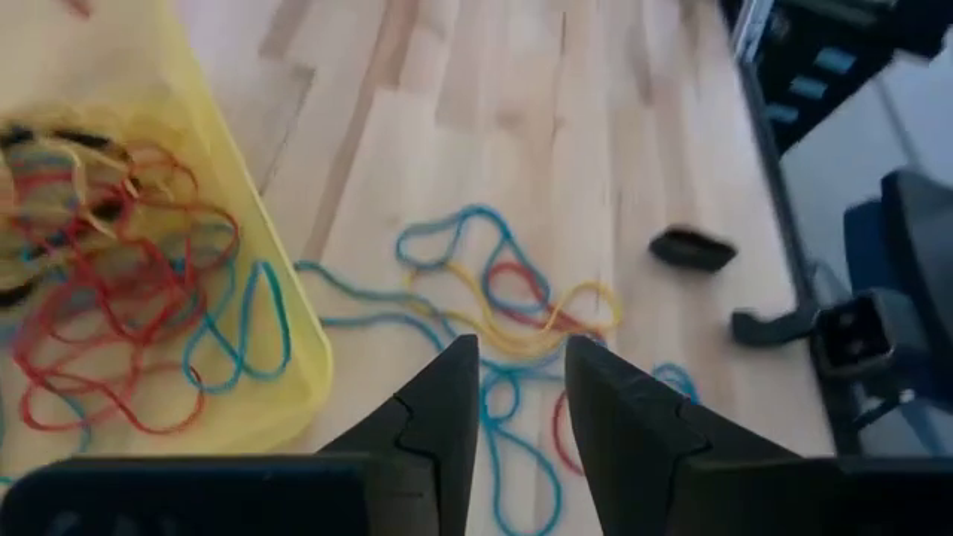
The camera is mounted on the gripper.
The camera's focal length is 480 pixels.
required TCP move to reach the shallow translucent yellow plastic bin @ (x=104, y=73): 24.3 cm to the left; 7.1 cm up; 22.1 cm forward
